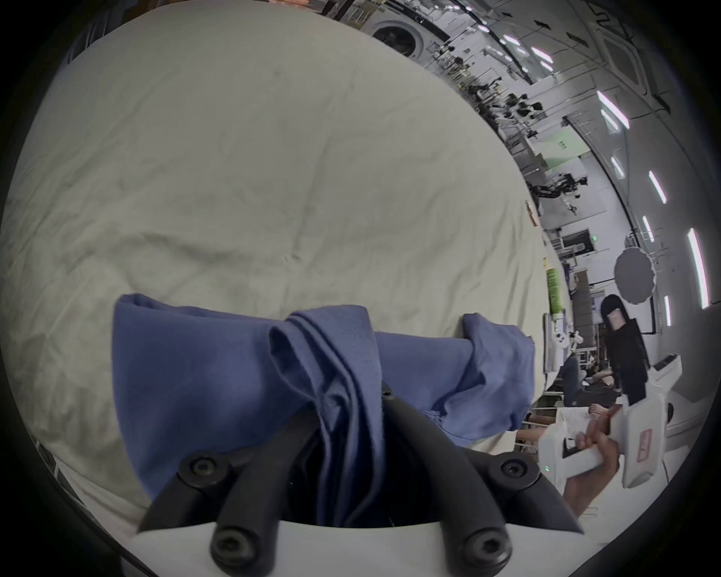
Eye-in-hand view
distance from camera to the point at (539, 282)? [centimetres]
41.8cm
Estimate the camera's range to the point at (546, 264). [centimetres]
53.4cm
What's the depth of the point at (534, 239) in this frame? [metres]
0.495m
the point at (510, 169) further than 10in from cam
Yes
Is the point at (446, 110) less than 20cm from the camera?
No
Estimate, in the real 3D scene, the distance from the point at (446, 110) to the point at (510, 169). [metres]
0.430m
